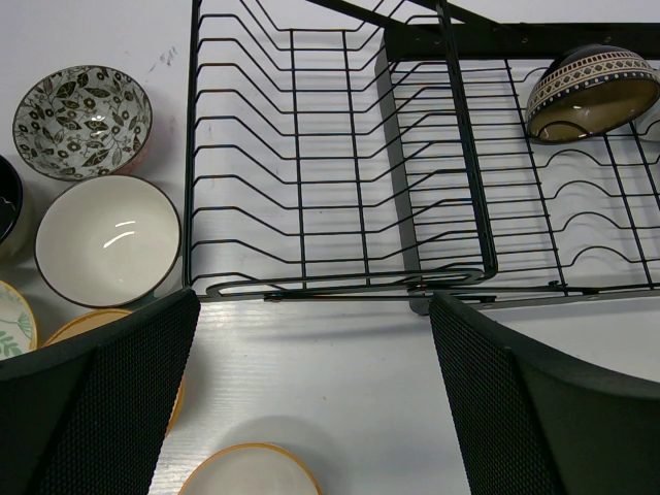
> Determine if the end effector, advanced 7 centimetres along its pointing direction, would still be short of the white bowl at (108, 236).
yes
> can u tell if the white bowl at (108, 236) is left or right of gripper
Left, that's it.
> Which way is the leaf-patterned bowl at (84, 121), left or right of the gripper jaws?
Left for the leaf-patterned bowl at (84, 121).
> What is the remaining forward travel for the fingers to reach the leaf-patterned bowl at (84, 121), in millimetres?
267 millimetres.
